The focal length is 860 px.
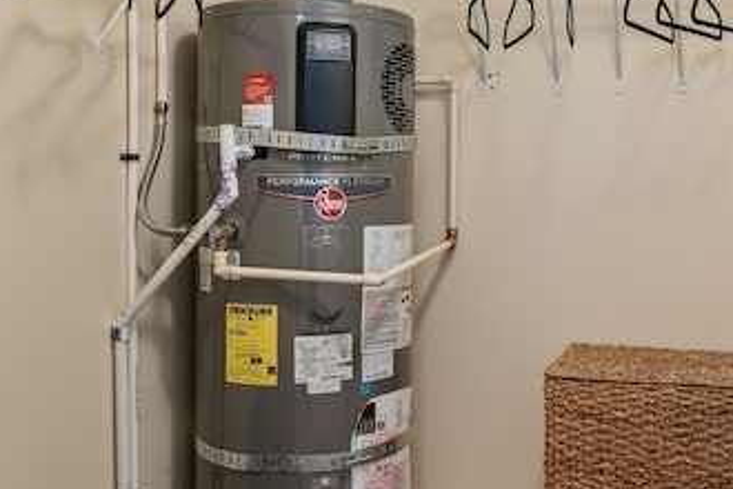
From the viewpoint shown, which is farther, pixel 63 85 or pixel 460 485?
pixel 460 485

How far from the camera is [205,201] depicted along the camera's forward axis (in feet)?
7.40

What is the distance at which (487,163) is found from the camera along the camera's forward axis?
256 centimetres

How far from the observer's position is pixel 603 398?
2.07 m

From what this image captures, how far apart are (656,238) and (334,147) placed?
0.98 meters

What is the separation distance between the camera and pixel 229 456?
224 cm

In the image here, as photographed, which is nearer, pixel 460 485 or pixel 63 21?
pixel 63 21

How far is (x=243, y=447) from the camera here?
2219 millimetres

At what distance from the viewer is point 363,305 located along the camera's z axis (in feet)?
7.23

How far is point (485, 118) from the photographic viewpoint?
2.55 meters

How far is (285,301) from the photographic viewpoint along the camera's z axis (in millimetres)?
2151

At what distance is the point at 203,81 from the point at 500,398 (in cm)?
126

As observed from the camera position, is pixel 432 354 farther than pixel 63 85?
Yes

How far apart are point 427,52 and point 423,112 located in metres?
0.19

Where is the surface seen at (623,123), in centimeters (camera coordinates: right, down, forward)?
(74, -35, 240)

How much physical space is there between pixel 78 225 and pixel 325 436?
30.3 inches

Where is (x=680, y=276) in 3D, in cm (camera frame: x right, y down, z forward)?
(90, 10, 237)

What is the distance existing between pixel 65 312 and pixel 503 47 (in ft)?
4.53

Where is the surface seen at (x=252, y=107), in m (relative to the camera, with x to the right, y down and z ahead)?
(-0.27, -0.33, 2.12)

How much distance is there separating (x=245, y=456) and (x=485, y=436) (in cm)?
77

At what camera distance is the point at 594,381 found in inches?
82.0
